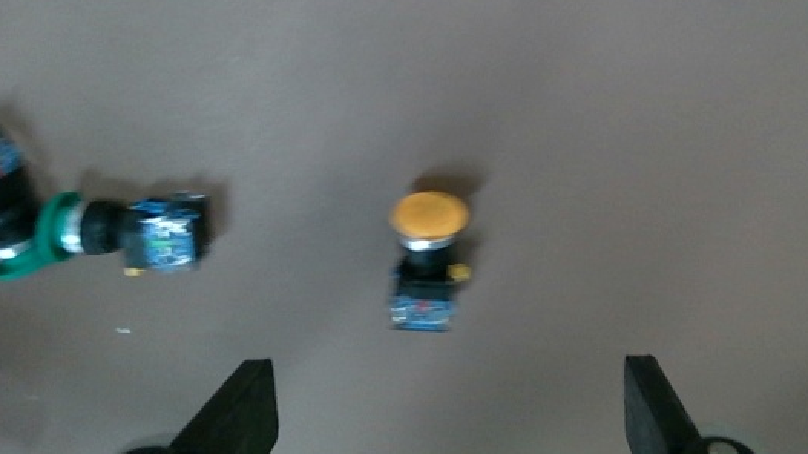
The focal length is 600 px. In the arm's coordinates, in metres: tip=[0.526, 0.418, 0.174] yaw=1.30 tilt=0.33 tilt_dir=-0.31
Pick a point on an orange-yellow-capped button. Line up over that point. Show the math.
Orange-yellow-capped button: at (426, 217)
Spot straight below the gripper: (469, 124)
Error right in the picture ≈ -0.023 m
Error up in the picture ≈ -0.044 m
Picture right, in the arm's axes = (cos(yaw), sin(yaw)) = (cos(1.30), sin(1.30)) = (0.267, 0.964)
Picture up, in the arm's axes = (-sin(yaw), cos(yaw)) = (-0.964, 0.267)
Move = error right × picture right + error up × picture up = -0.023 × (0.267, 0.964) + (-0.044) × (-0.964, 0.267) = (0.036, -0.034) m
Target = tip + move = (0.526, 0.418) + (0.036, -0.034) = (0.562, 0.384) m
Length of the move = √(0.036² + (-0.034)²) = 0.050 m
Lined up already (within 0.02 m)? 0.050 ≥ 0.02, so no
